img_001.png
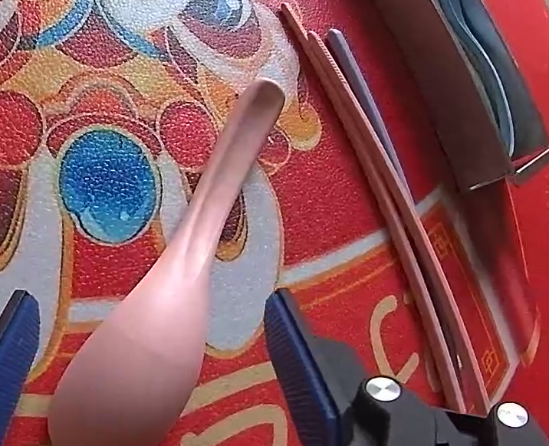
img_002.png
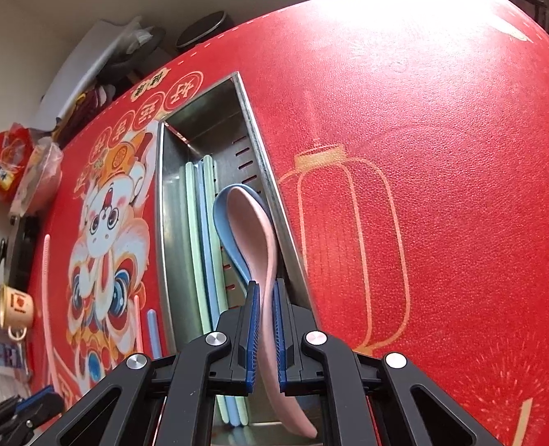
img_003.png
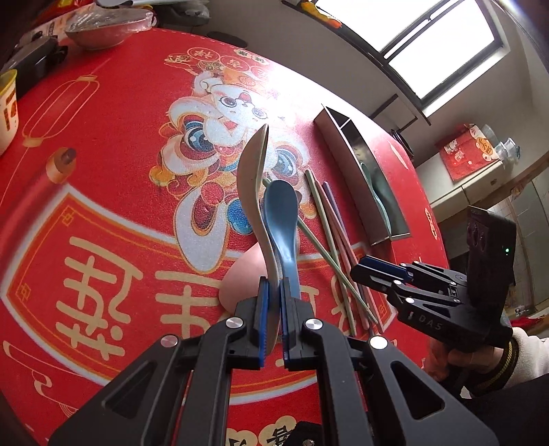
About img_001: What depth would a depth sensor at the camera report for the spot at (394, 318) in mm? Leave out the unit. 207
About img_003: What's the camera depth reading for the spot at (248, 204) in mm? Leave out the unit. 113
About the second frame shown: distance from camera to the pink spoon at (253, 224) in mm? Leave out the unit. 142
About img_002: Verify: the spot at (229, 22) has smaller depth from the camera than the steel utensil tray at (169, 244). No
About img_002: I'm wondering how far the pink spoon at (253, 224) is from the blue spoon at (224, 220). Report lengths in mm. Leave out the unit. 23
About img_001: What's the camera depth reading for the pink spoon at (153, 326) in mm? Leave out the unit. 125
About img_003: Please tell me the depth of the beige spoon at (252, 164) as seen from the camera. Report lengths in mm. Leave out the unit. 110
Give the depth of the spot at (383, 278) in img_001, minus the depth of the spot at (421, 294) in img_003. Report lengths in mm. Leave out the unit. 73
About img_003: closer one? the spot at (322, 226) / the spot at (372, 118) spot at (322, 226)
